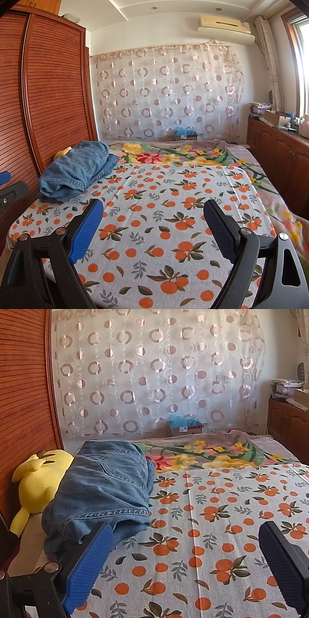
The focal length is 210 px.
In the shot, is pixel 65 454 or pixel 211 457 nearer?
pixel 65 454

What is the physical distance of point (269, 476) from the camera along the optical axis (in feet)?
1.55

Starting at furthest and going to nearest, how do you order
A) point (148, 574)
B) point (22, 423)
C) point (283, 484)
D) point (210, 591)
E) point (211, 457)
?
1. point (211, 457)
2. point (22, 423)
3. point (283, 484)
4. point (148, 574)
5. point (210, 591)

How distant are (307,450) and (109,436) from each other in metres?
1.95

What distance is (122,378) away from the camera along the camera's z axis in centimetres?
195.3

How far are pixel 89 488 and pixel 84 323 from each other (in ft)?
7.00

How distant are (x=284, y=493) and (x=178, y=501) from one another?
0.24 meters

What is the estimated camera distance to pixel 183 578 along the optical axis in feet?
0.84

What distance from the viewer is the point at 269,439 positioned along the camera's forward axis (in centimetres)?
142.4

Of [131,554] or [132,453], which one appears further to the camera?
[132,453]

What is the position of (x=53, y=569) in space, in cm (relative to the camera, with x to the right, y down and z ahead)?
(-4.4, 4.3, 7.2)

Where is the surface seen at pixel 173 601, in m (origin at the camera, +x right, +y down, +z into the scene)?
(0.018, 0.174, 0.223)

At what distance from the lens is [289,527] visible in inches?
12.15

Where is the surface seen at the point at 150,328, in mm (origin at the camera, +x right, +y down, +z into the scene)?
(-83, -1325, 1757)

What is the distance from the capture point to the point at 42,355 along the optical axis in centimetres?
95.3

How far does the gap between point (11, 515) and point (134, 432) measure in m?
1.62

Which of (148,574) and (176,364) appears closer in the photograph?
(148,574)

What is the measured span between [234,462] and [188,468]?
0.28 m

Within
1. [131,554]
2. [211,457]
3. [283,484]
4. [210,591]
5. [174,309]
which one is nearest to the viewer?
[210,591]

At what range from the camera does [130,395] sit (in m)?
2.02

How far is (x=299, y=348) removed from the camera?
1.69 meters

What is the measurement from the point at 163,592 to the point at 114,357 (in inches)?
81.59

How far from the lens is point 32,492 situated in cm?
66.6
